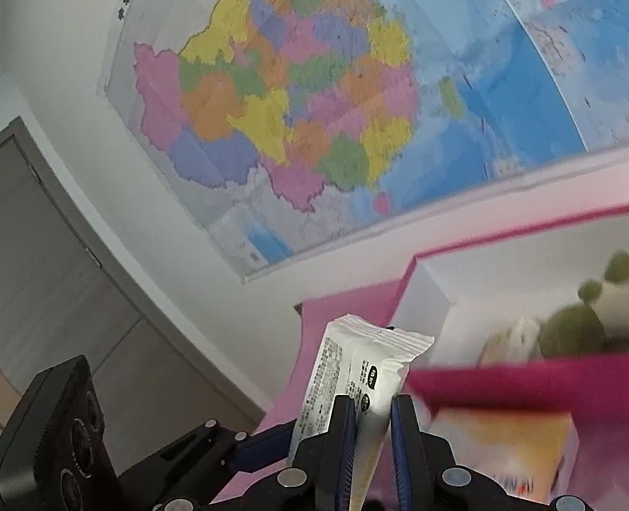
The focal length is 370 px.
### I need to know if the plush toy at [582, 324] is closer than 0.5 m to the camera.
Yes

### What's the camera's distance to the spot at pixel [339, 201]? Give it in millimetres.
536 mm

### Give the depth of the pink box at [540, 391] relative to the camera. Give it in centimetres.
22.0 cm

